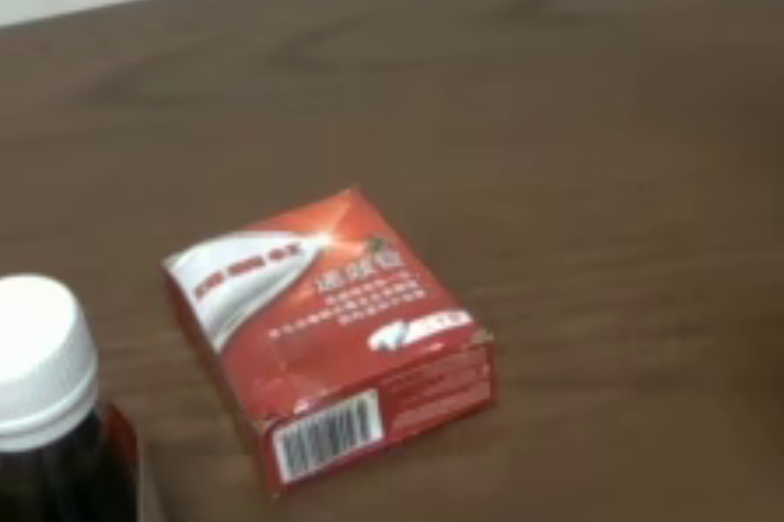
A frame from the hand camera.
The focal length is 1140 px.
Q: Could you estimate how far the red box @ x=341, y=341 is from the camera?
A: About 31.7 centimetres from the camera.
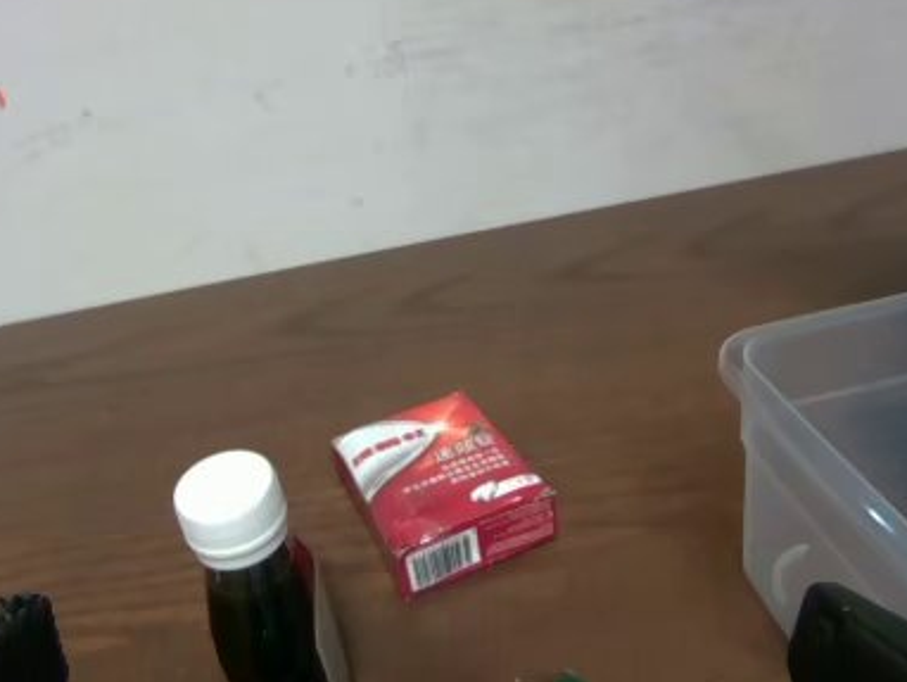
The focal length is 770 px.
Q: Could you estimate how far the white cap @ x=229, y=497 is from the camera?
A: About 22.0 centimetres from the camera.
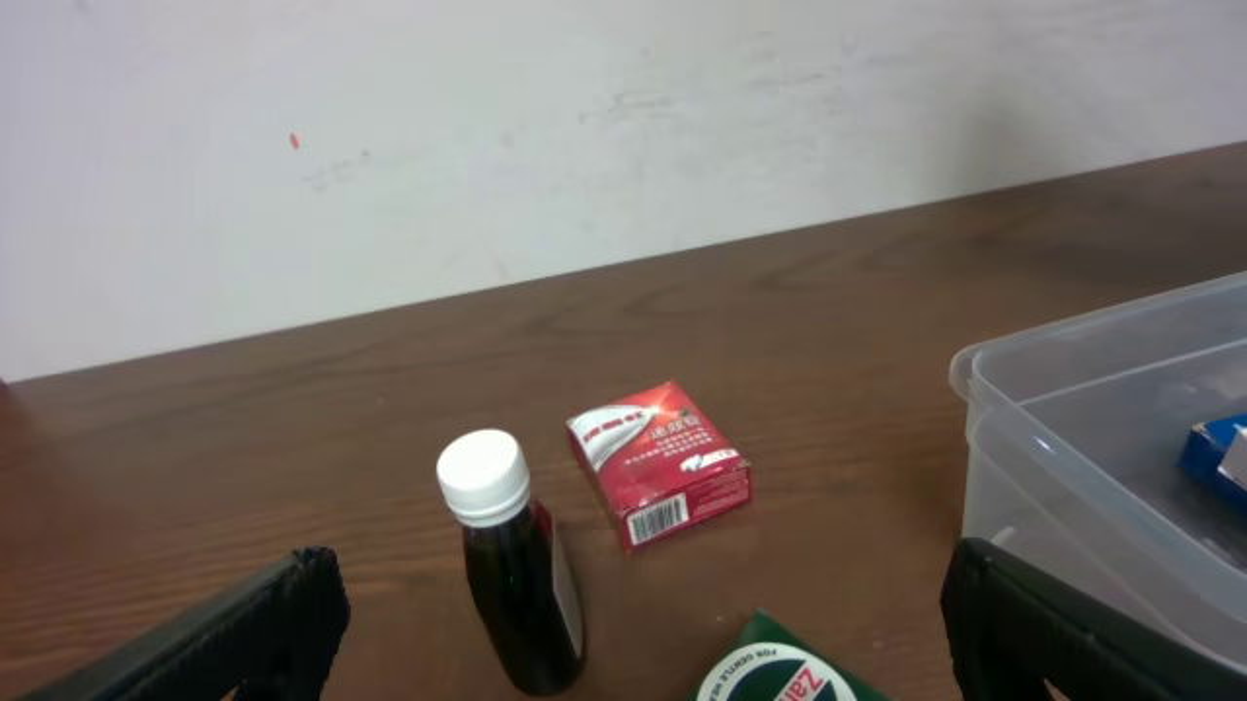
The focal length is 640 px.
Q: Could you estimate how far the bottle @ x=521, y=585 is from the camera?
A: About 23.1 centimetres from the camera.
